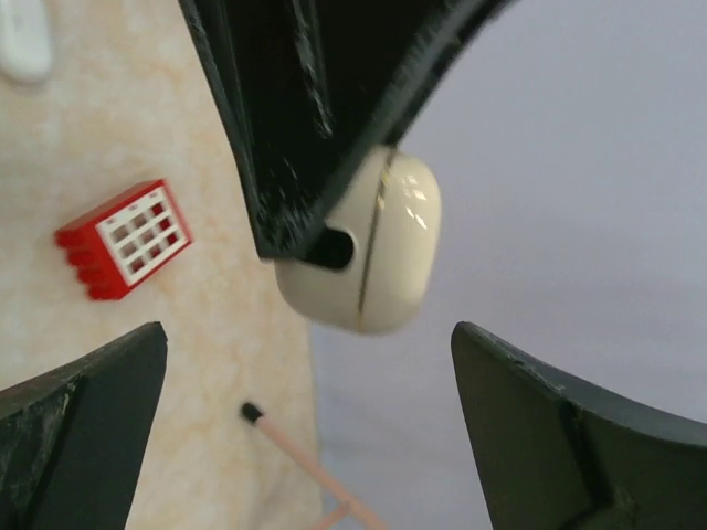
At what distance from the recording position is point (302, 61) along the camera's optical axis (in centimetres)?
10.5

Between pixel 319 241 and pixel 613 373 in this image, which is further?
pixel 613 373

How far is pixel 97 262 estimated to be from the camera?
33.9 centimetres

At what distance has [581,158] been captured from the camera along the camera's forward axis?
0.541 metres

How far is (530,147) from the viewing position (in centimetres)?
56.0

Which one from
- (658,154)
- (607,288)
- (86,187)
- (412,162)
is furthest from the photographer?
(607,288)

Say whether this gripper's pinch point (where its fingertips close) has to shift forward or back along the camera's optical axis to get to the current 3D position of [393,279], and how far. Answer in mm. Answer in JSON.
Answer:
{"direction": "back", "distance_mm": 25}

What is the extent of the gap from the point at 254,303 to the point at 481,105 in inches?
14.04

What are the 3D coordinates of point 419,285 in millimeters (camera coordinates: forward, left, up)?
(126, -17, -5)

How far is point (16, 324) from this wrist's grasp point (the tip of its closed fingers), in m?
0.275

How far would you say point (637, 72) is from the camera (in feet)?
1.680

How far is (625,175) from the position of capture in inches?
20.67

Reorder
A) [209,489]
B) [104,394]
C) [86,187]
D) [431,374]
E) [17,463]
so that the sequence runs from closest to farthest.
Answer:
[17,463] → [104,394] → [86,187] → [209,489] → [431,374]

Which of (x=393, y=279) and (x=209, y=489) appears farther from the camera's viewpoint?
(x=209, y=489)

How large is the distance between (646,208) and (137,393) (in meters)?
0.550

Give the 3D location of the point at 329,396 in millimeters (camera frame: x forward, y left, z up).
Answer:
(700, 36, -194)

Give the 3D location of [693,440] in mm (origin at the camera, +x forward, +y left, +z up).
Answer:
(68, -47, -24)

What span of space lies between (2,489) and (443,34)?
0.111 m

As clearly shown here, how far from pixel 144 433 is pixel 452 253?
51.8 cm

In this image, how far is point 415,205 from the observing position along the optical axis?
0.118 metres

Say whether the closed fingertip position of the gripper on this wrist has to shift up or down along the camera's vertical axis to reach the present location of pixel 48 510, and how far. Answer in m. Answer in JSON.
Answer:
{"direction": "down", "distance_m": 0.022}

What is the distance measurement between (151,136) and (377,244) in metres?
0.380

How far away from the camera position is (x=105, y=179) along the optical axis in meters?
0.381

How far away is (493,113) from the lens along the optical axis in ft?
1.882

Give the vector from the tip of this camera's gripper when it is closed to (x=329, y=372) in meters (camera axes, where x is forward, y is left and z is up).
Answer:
(0.548, 0.022, -0.136)

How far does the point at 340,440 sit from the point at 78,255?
48.1 centimetres

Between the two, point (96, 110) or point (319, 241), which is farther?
point (96, 110)
